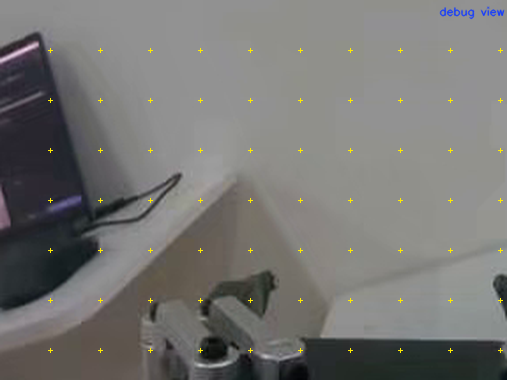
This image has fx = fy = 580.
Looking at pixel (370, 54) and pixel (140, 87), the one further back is pixel (140, 87).
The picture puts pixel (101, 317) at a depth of 36.1 inches.
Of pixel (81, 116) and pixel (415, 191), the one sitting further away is pixel (81, 116).
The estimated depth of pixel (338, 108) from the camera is 27.7 inches.
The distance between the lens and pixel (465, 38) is 24.6 inches.
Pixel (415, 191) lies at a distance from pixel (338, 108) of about 5.6 inches.
